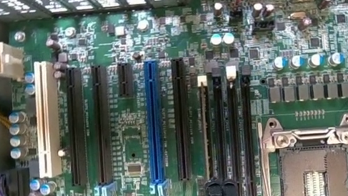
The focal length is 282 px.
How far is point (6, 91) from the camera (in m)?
0.221
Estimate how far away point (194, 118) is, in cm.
21.3
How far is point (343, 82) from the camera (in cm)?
20.8
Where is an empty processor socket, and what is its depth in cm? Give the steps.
Pixel: (315, 180)
Edge pixels: (281, 186), (347, 183)
Apparent size = √((347 - 281)² + (186 - 183)²) = 66 px
Physical size ≈ 4.8 cm
Depth = focal length · physical size / apparent size = 282 · 4.8 / 66 = 20.5 cm
